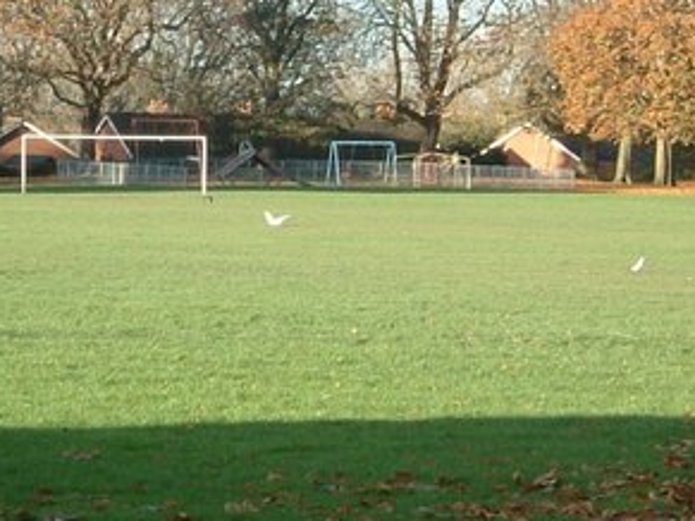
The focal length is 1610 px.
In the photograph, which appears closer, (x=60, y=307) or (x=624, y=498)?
(x=624, y=498)

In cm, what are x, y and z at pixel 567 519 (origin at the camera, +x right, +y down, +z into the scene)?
(122, 144, 918)

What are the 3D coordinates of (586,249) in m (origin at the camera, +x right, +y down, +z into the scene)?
(5.60, -0.26, 38.59)

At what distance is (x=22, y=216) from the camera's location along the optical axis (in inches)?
1973

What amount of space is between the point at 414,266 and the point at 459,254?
4.36 m

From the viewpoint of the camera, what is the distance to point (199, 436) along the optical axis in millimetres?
11944

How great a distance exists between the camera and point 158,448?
11382 millimetres

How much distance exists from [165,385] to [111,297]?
28.4 feet

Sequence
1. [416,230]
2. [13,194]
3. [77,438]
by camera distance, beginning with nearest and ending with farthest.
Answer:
[77,438], [416,230], [13,194]

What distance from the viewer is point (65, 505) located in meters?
9.29

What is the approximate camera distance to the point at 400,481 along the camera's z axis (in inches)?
406

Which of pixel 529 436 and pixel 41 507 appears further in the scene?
pixel 529 436

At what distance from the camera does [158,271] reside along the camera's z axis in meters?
28.4

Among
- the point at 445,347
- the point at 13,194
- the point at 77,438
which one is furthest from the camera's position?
the point at 13,194

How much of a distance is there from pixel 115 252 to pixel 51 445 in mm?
22495

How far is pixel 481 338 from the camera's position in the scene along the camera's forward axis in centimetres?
1922

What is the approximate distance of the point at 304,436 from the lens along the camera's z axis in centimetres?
1211

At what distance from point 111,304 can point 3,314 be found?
2.01 metres

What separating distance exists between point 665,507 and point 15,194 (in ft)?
211

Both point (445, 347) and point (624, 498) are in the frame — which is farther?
point (445, 347)

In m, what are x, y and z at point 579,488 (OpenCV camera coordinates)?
(1.44, 1.42, 10.27)

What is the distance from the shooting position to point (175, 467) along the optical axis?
1066 cm

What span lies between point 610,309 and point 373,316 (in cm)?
400
